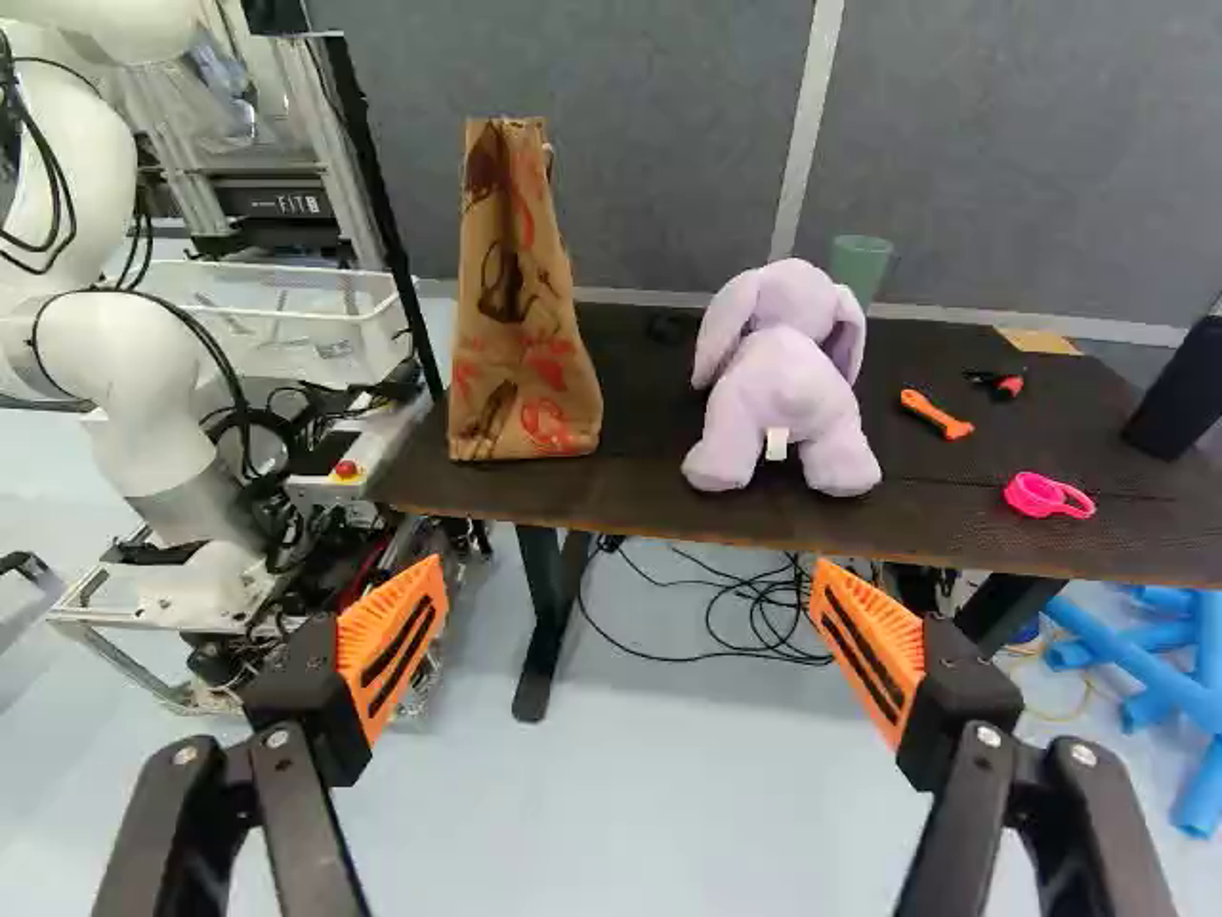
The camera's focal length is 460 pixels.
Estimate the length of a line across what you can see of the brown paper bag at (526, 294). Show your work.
Actual span: about 32.2 cm
Edges: (526, 119), (526, 457)
Span in pixels = 457 - 119 = 338 px
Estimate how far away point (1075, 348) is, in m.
0.830
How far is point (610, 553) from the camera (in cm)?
127.3
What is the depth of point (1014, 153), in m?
0.684
